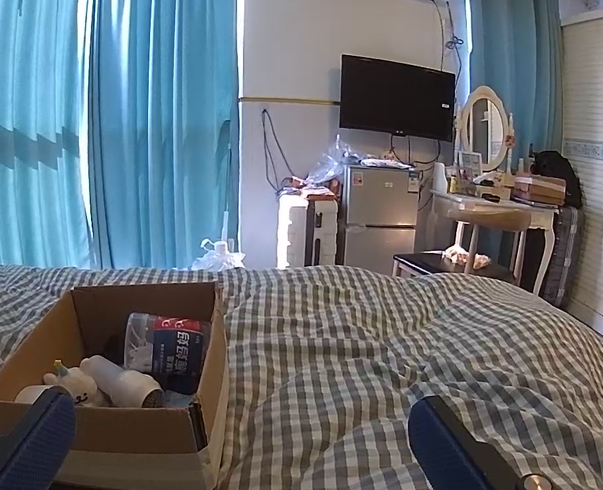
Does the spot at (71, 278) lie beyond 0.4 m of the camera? Yes
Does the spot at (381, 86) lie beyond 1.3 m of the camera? Yes
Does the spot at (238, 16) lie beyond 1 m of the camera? Yes
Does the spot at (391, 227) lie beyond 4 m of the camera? No
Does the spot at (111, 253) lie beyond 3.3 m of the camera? No
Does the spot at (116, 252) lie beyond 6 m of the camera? No
